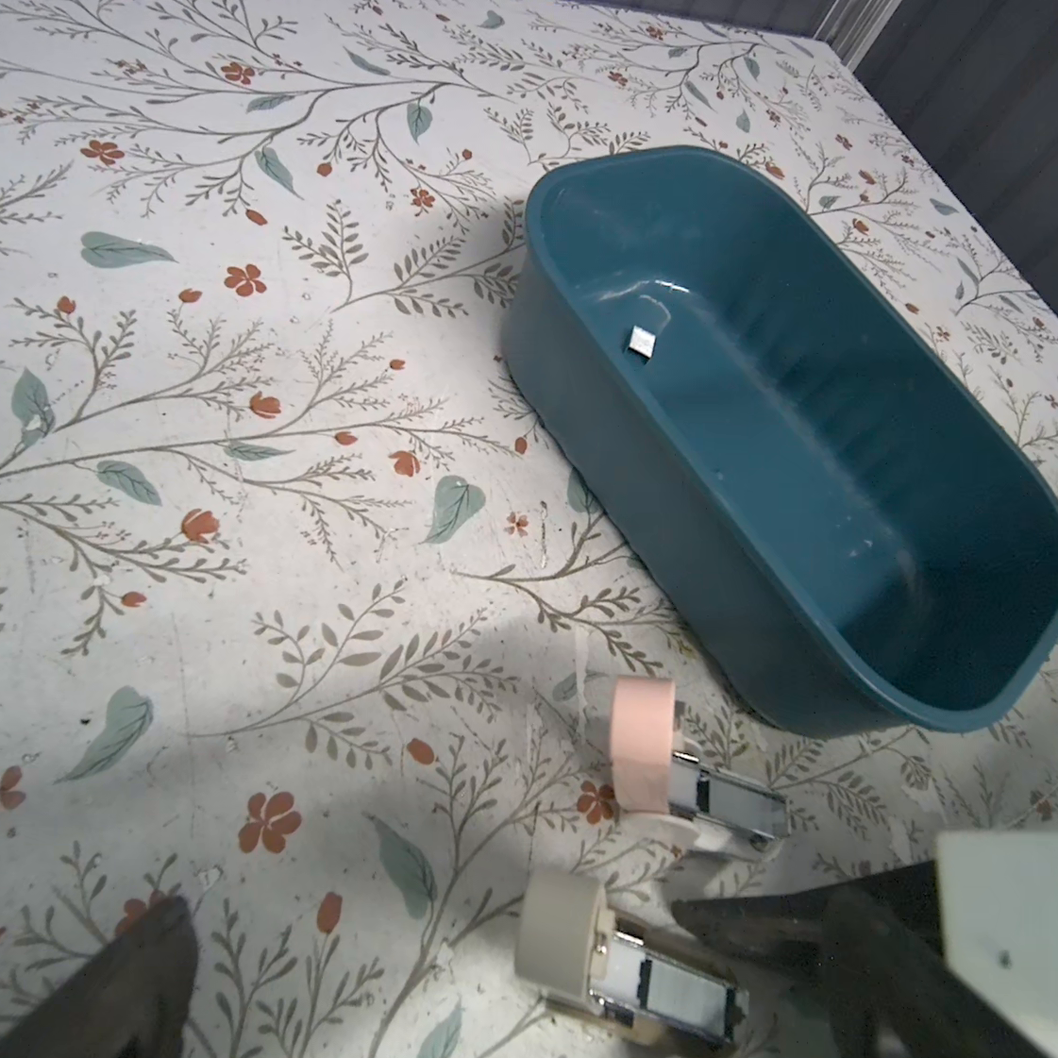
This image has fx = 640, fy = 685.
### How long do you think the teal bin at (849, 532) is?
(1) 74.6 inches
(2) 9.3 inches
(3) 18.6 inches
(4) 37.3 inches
(2)

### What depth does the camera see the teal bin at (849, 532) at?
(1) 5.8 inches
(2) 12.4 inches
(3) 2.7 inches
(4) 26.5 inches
(2)

